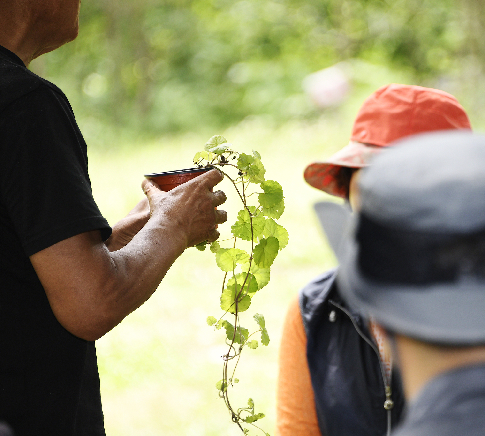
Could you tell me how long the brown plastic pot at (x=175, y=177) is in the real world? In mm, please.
roughly 106 mm
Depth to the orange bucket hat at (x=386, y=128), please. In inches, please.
roughly 58.1 in
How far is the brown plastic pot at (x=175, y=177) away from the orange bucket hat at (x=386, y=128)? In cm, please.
roughly 43.7 cm
